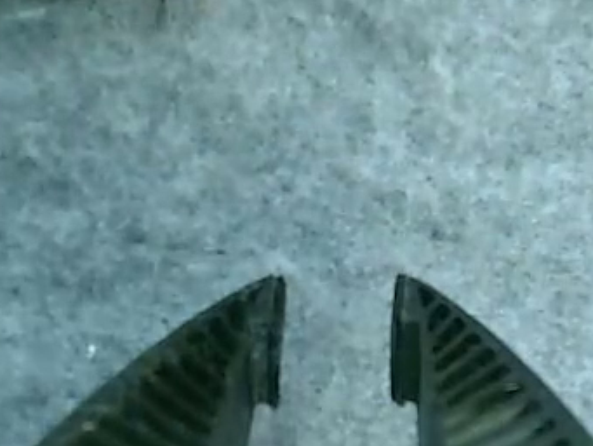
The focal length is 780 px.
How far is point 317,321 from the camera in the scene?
13.5 centimetres

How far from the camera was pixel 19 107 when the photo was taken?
13.2 centimetres

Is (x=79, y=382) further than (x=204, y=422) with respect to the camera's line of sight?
Yes

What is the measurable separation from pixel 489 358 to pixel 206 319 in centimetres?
3.9

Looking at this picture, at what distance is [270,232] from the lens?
0.135m

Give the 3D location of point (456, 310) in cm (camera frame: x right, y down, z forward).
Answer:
(2.4, 1.3, 11.6)

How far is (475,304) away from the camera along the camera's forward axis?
0.138 meters

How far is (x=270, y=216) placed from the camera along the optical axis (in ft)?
0.443

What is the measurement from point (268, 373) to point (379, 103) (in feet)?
0.169

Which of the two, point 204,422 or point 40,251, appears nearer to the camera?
point 204,422

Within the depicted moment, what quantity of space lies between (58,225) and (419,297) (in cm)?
6.0

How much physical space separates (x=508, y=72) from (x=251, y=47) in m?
0.047

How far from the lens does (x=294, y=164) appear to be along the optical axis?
135 millimetres

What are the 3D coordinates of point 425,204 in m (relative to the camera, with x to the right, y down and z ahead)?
(0.023, -0.003, 0.137)

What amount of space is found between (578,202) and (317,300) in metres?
0.050

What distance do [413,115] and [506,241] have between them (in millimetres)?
28

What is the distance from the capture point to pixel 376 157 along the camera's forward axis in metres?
0.136

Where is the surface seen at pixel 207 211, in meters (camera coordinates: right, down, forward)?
(-0.015, -0.002, 0.134)

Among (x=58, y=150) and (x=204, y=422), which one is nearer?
(x=204, y=422)

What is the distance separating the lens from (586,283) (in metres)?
0.139

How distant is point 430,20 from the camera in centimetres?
13.7
